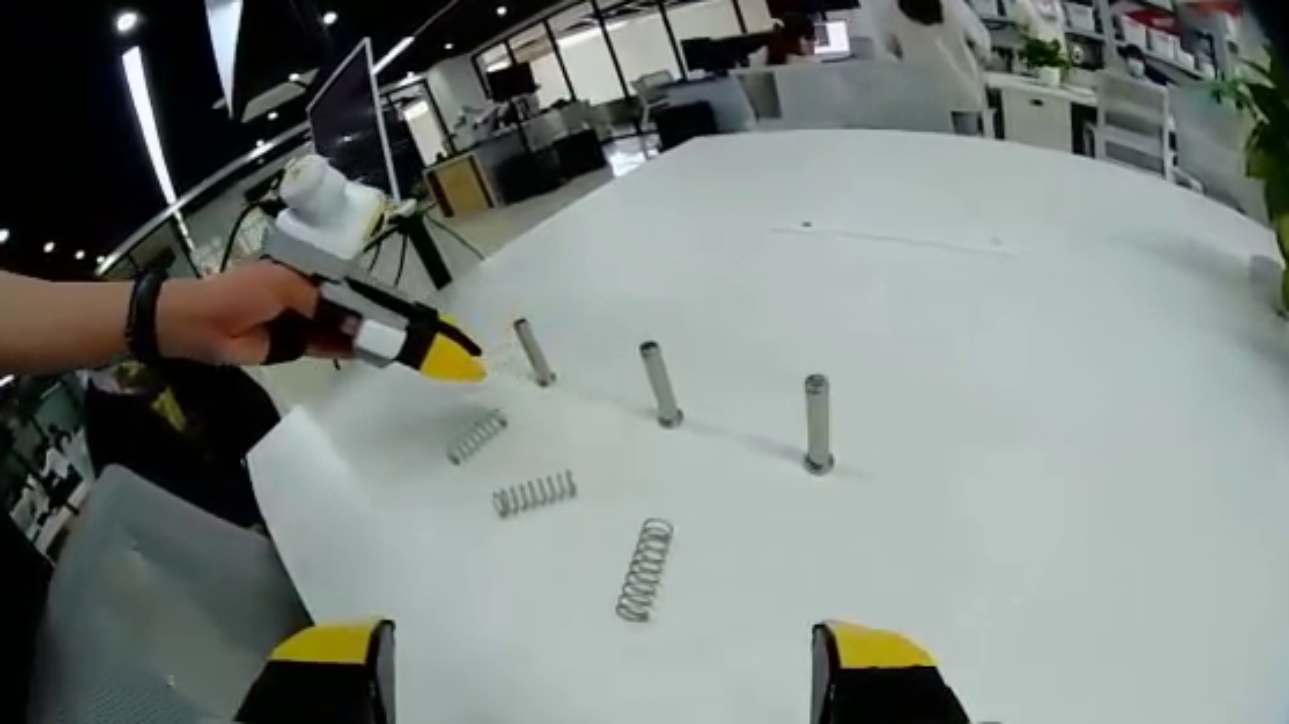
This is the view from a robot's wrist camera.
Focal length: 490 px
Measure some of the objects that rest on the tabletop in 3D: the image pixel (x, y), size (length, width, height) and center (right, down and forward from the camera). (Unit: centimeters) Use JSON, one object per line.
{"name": "metal cylindrical pin", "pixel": [818, 442], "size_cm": [1.4, 0.8, 5.5], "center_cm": [9.0, 3.2, 23.9]}

